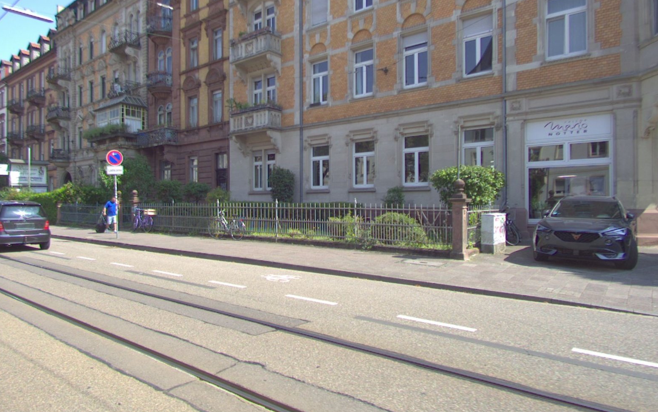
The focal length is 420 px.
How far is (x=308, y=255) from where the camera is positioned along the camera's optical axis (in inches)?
431

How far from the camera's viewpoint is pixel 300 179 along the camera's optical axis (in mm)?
20948

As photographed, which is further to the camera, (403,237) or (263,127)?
(263,127)

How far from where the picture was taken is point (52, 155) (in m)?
37.6

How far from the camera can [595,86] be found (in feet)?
45.6

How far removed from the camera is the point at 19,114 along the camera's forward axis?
148 feet

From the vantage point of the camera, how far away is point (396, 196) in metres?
17.0

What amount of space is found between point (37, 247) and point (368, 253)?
10.5 meters

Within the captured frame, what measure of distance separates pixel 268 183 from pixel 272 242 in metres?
9.75

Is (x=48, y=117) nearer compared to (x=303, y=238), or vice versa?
(x=303, y=238)

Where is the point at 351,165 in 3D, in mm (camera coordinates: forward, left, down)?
(19363, -985, -1823)

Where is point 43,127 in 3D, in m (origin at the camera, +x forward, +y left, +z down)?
(41.22, 29.63, -7.91)

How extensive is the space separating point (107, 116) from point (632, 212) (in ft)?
99.0

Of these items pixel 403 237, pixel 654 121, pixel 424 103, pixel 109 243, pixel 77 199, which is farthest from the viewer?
pixel 77 199

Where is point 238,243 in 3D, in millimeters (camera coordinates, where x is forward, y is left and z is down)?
(13410, 2918, 1159)

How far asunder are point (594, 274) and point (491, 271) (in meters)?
1.81

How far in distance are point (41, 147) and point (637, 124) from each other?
160 feet

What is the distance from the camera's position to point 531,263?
9.60m

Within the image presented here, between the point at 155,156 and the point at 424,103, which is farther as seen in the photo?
the point at 155,156

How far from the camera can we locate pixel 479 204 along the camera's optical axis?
37.8ft

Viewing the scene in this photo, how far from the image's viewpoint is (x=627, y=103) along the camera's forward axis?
528 inches

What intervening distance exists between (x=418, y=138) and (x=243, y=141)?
9279 mm

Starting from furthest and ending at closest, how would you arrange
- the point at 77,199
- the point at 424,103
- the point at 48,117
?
the point at 48,117 → the point at 77,199 → the point at 424,103
